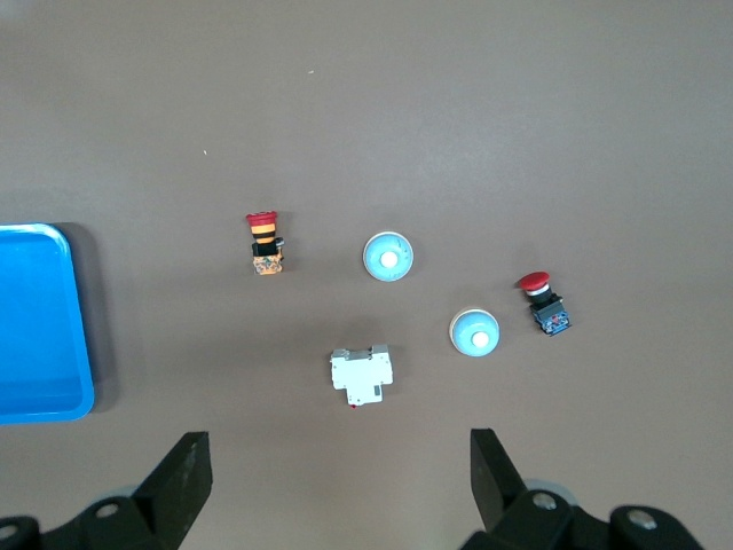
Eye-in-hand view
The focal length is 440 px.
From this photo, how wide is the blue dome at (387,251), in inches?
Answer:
2.4
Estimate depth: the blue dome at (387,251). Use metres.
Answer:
0.546
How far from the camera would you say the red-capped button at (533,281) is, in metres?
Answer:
0.563
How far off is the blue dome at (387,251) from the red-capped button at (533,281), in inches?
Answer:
7.5
